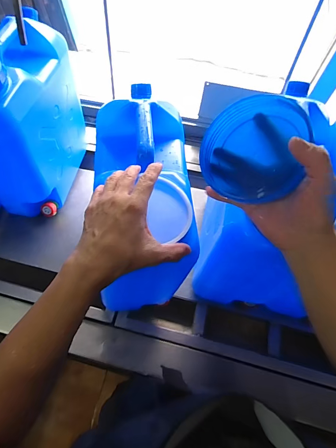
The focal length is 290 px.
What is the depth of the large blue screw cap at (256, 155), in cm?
33.7
